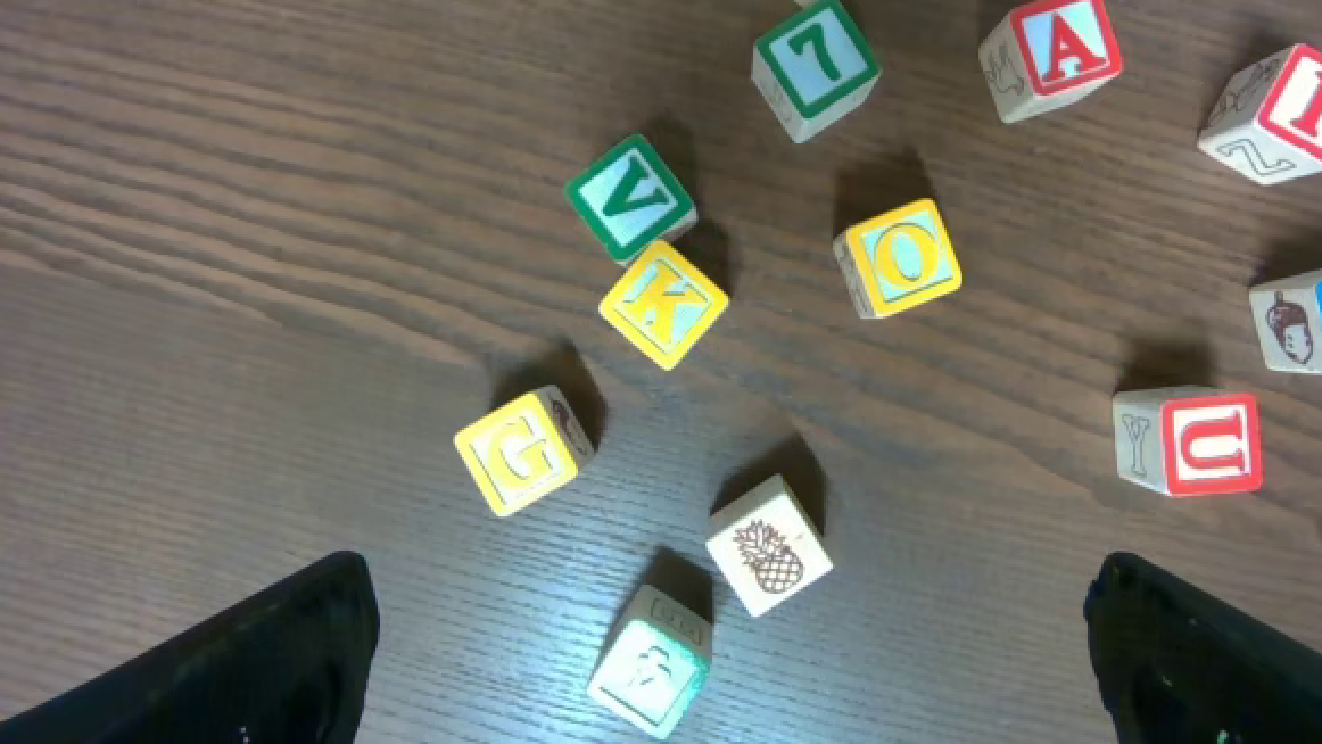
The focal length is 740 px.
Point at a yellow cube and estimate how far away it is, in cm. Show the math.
Pixel: (665, 301)
Opposite edges: (627, 273), (699, 336)
Size in pixels = sqrt((699 - 627)^2 + (336 - 273)^2) = 96 px
Physical size: about 2.9 cm
Distance = focal length * physical size / size in pixels = 740 * 2.9 / 96 = 22.4 cm
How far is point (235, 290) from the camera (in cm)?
25.9
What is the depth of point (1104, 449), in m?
0.258
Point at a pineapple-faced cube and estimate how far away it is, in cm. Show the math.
Pixel: (767, 549)
Opposite edges: (725, 572), (809, 519)
Size in pixels = sqrt((809 - 725)^2 + (572 - 519)^2) = 99 px
Physical size: about 3.1 cm
Distance = focal length * physical size / size in pixels = 740 * 3.1 / 99 = 23.2 cm
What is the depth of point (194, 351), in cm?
25.9
